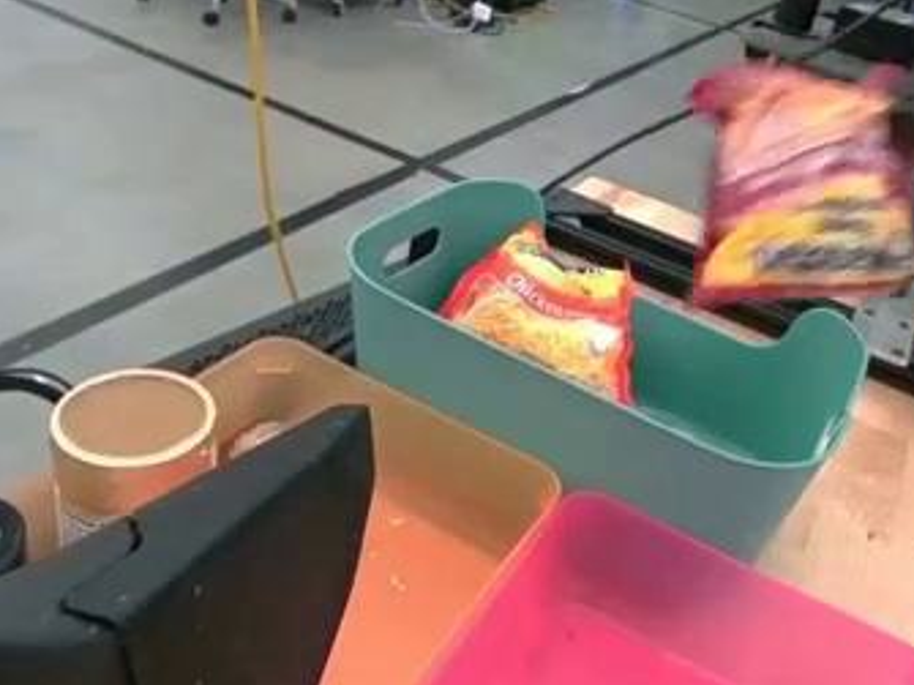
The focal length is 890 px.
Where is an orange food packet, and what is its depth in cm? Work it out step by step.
Location: (541, 304)
Endpoints: (479, 265), (630, 341)
Span in the image = √((630 - 479)² + (341 - 265)²) = 169 px
True span ≈ 10.4 cm
Distance from the camera = focal length · true span / span in the image = 890 · 10.4 / 169 = 54.8 cm
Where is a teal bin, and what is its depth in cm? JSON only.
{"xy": [710, 454], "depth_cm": 38.6}
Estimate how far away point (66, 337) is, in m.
1.761
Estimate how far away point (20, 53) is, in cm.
295.9
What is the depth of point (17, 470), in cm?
143.9
